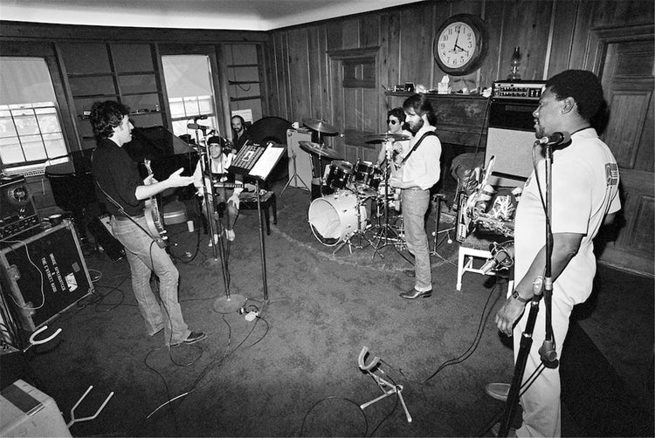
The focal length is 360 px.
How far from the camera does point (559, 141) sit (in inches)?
56.3

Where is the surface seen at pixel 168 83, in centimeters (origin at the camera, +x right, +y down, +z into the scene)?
(-324, -276, 736)

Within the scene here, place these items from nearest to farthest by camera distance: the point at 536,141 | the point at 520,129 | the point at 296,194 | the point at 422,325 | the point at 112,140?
the point at 536,141 → the point at 112,140 → the point at 422,325 → the point at 520,129 → the point at 296,194

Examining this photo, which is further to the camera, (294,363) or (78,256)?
(78,256)

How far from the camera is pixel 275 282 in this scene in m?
4.07

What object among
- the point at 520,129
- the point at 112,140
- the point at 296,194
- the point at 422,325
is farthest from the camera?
the point at 296,194

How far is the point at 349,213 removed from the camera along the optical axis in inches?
175

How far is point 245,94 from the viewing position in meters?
8.30

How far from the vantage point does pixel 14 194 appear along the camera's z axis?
10.6ft

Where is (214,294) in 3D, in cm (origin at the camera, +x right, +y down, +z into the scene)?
(-121, 81, 387)

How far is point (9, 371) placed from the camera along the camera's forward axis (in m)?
2.82

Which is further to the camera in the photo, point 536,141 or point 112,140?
point 112,140

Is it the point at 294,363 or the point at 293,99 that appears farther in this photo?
the point at 293,99

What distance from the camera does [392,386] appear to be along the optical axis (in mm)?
2527

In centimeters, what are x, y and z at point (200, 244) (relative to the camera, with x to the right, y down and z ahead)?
(-176, 36, 502)

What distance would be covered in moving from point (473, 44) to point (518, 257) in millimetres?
3761

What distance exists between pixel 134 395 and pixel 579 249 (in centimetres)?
300

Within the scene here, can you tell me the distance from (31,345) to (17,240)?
93cm

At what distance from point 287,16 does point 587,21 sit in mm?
5327

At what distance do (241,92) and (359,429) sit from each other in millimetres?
7571

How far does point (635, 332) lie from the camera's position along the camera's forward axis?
313cm

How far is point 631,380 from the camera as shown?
2.65 metres

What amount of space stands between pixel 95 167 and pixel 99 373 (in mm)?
1614
